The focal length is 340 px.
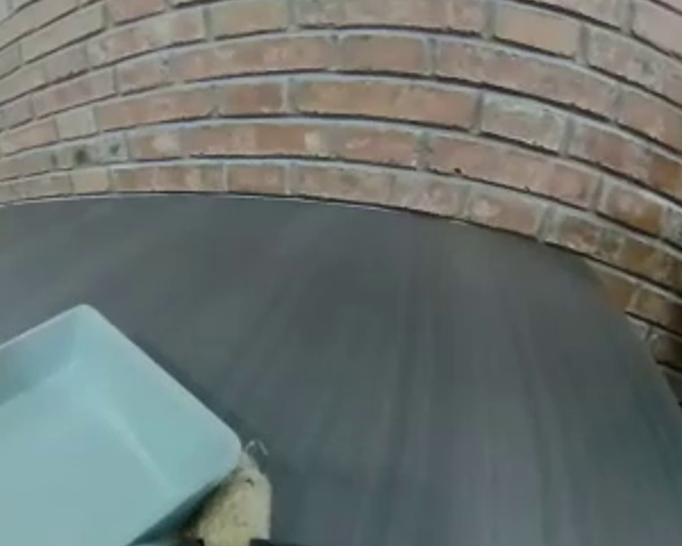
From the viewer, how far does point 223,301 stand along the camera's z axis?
0.27 metres

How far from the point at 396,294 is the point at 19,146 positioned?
844 millimetres

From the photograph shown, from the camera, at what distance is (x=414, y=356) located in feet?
0.77

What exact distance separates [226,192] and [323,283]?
1.087 feet

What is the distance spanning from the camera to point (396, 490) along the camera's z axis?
14.3 cm

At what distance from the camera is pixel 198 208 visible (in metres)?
0.49

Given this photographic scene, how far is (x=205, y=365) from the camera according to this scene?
0.651 ft

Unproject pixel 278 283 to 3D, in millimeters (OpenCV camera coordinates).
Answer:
(-54, 8, 303)

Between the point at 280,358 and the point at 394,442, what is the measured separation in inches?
3.49

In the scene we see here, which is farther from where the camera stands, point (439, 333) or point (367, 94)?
point (367, 94)

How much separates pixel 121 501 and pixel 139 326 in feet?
0.48

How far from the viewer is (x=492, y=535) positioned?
0.423ft

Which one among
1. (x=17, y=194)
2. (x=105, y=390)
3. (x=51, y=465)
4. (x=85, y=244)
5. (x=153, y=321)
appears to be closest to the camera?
(x=51, y=465)

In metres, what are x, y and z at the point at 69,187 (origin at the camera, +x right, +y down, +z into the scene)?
(-0.544, -0.219, 0.590)

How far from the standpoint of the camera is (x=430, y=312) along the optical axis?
0.942 feet

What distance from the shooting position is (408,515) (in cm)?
13.2

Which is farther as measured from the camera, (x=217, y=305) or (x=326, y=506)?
(x=217, y=305)

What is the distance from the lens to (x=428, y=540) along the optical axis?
0.12 meters

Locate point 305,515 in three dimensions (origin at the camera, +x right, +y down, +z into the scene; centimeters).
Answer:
(-0.9, 10.2, 12.4)

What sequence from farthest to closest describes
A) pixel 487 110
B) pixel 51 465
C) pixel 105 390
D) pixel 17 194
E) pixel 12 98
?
pixel 17 194 → pixel 12 98 → pixel 487 110 → pixel 105 390 → pixel 51 465

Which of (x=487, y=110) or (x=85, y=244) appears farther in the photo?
(x=487, y=110)

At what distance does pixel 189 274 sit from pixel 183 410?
0.20 metres
